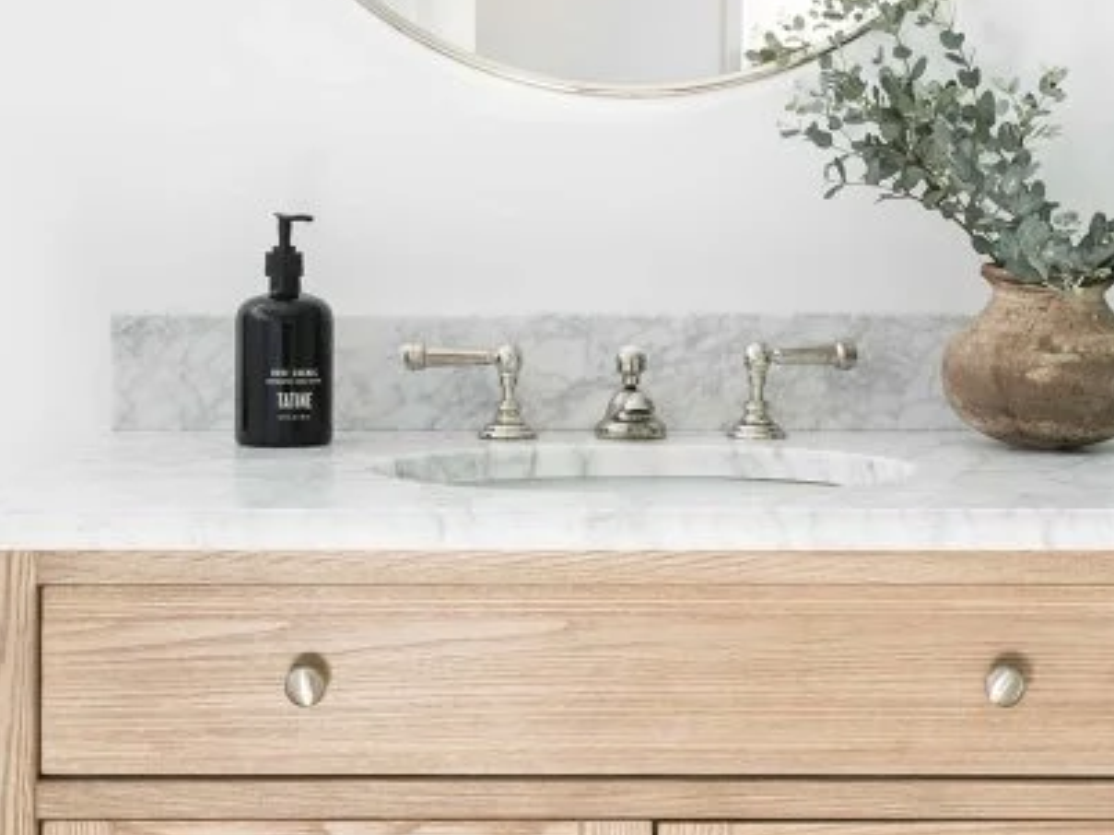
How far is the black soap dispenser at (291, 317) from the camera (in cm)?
190.6
